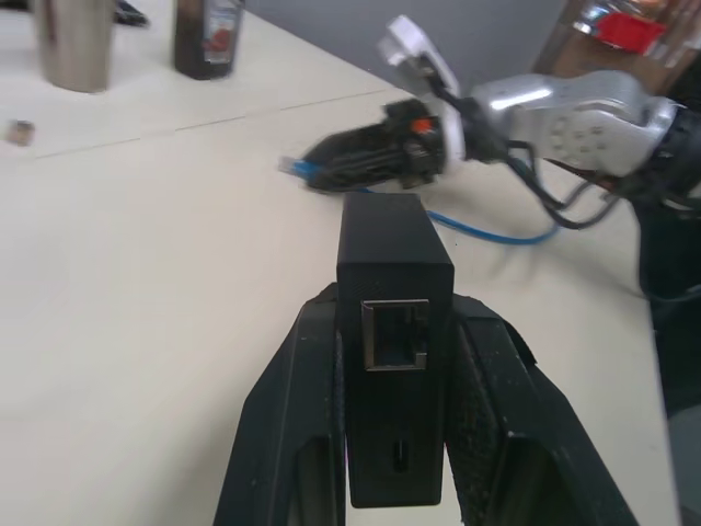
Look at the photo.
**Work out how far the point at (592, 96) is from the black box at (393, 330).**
It comes to 29.8 centimetres.

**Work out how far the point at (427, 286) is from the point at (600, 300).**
It comes to 33.8 centimetres.

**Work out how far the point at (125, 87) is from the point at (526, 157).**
It comes to 33.8 centimetres.

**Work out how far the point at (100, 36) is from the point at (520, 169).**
It comes to 33.6 centimetres.

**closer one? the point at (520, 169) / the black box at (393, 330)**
The black box at (393, 330) is nearer the lens.

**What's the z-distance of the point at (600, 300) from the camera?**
I'd say 35.0 centimetres.

